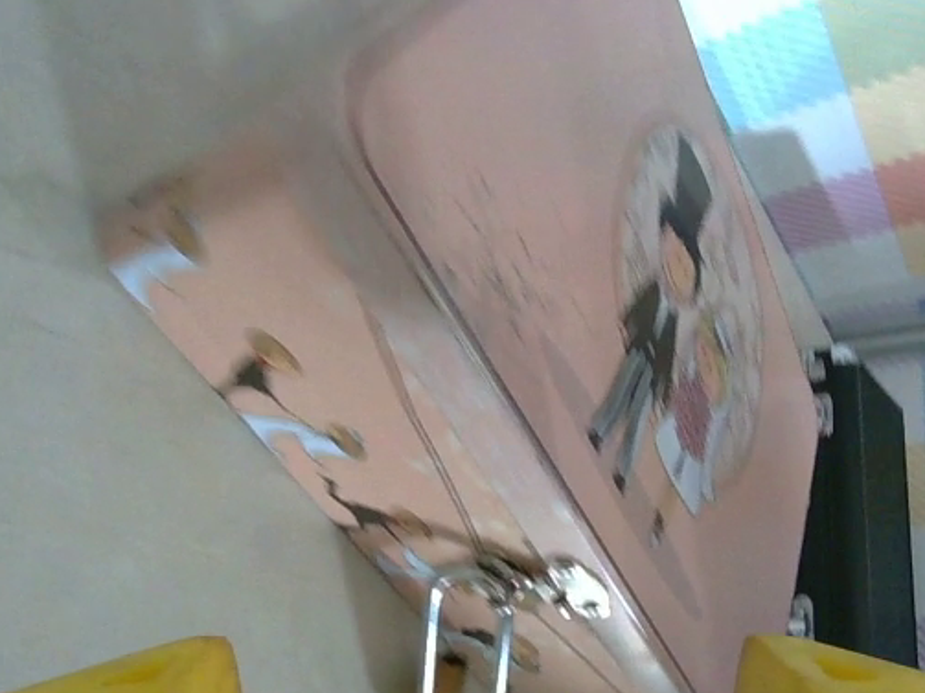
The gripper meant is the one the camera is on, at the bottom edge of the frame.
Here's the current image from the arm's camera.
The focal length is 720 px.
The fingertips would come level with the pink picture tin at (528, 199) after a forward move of 89 millimetres.
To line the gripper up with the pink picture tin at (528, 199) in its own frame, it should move 10 millimetres right and 44 millimetres up.
